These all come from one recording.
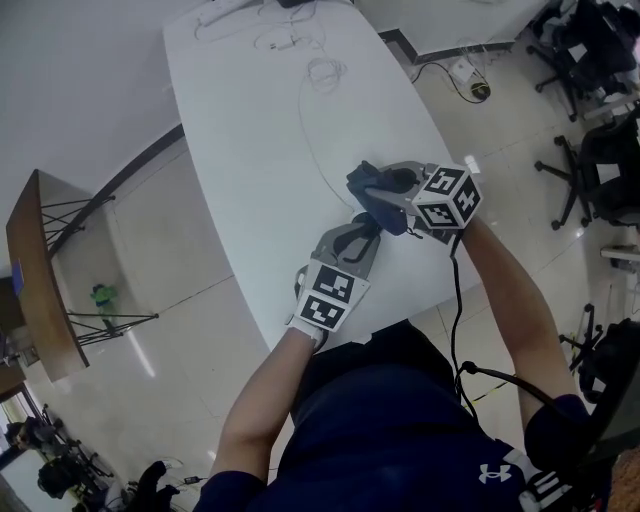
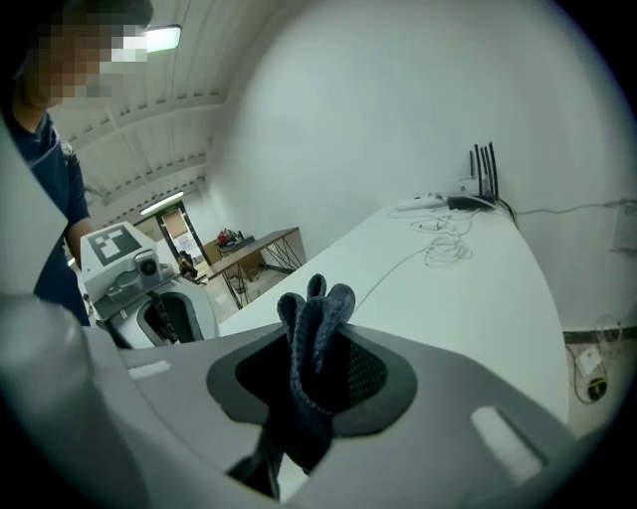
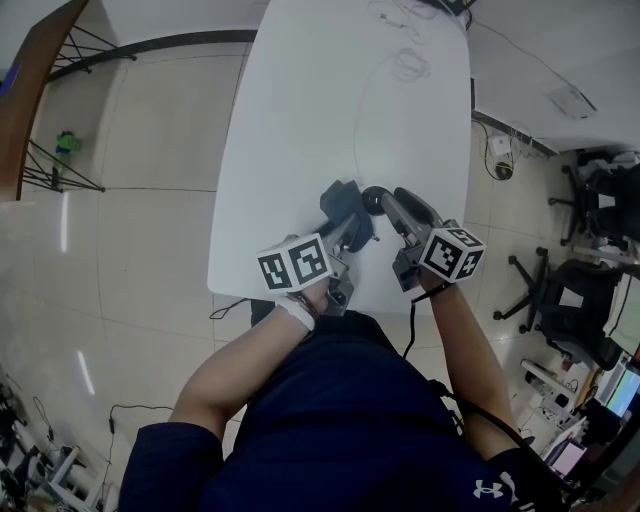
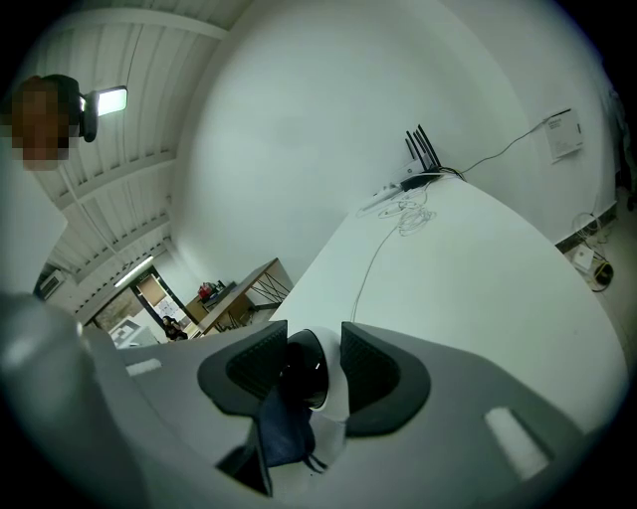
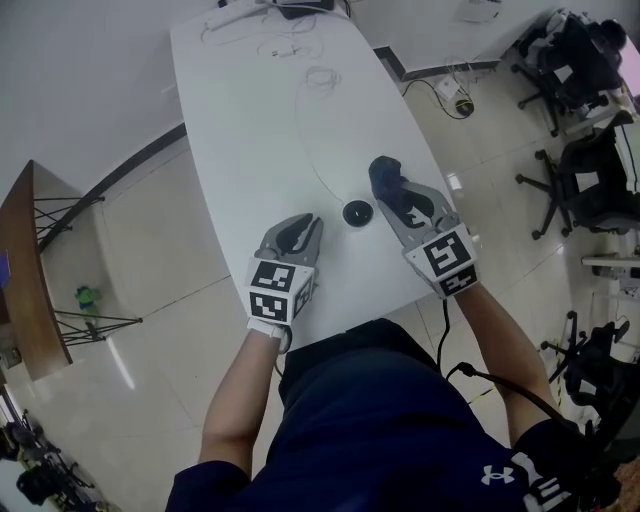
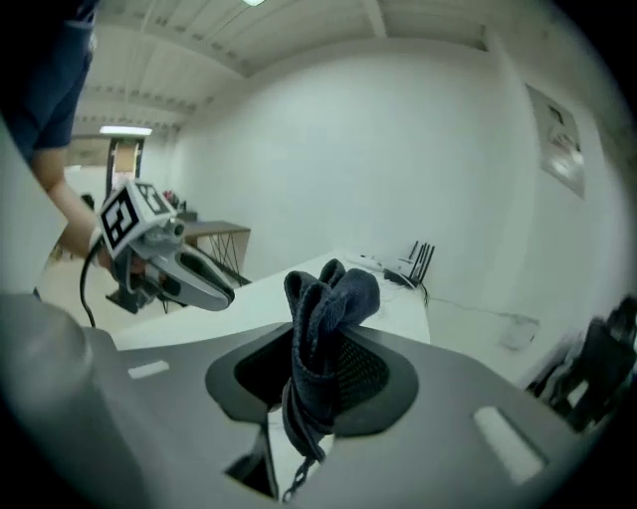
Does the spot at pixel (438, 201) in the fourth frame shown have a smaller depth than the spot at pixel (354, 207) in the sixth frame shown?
yes
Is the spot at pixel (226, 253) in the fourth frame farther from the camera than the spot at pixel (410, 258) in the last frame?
yes
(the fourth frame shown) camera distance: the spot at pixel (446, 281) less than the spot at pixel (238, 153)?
yes
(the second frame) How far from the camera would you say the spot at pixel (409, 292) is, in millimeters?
242 mm
